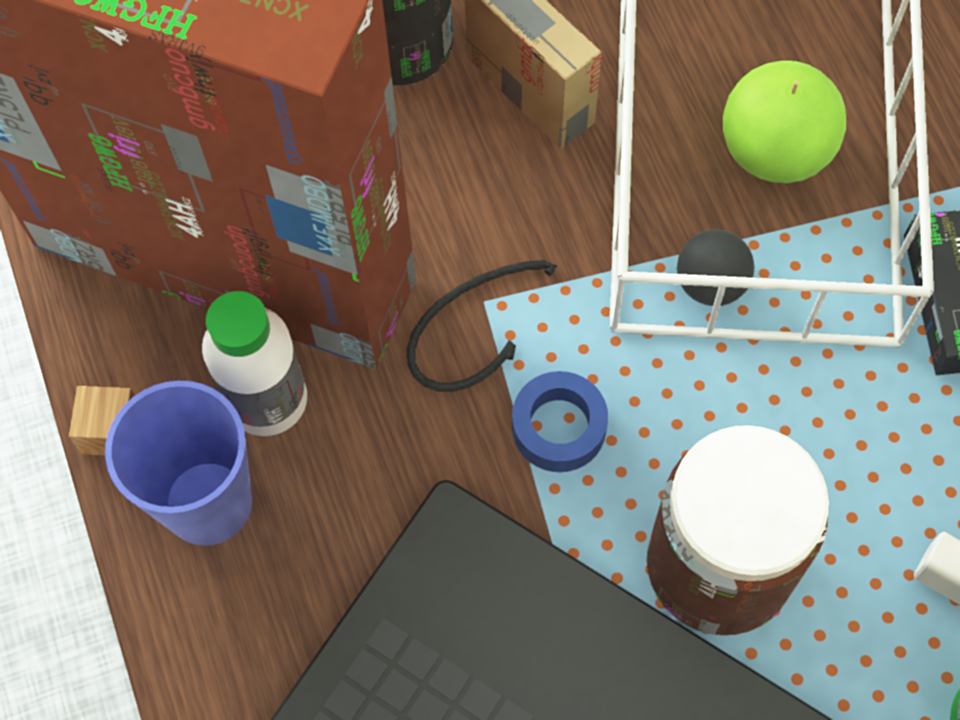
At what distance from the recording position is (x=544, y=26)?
2.937 feet

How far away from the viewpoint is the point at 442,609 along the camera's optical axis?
2.749 feet

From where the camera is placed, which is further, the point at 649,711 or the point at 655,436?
the point at 655,436

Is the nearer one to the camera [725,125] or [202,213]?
[202,213]

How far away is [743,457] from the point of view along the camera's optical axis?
754mm

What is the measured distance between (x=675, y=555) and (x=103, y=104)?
33.4 centimetres

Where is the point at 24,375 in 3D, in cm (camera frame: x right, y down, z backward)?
(-48.2, 1.6, -171.0)

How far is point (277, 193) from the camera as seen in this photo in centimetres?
73.6

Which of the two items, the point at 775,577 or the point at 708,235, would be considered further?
the point at 708,235

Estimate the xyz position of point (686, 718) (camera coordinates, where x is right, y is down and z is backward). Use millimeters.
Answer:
(104, 181, -815)

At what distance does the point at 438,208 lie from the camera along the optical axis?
940 millimetres

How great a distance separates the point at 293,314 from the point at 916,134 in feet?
1.147

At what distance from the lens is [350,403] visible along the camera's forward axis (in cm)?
89.5

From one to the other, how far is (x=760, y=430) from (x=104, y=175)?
34.2 cm

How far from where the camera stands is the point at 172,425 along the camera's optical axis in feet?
2.732

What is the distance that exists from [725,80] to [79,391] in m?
0.419

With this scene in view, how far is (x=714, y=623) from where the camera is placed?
2.671 ft
